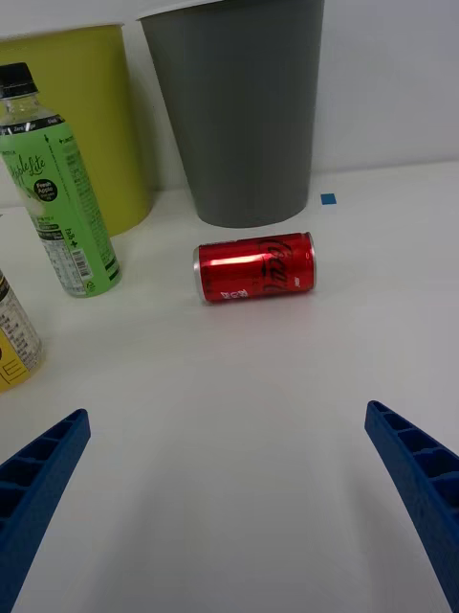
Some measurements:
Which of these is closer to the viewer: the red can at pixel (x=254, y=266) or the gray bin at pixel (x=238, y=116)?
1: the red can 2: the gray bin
1
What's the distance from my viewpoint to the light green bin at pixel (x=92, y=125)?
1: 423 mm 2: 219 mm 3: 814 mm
1
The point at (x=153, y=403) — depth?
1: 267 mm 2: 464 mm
1
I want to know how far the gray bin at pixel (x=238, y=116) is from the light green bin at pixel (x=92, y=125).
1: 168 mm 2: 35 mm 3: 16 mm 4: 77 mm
1
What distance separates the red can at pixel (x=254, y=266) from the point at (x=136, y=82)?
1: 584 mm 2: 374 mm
2
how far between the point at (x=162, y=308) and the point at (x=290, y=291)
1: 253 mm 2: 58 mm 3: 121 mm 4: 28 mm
3
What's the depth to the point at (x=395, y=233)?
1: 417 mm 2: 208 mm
1
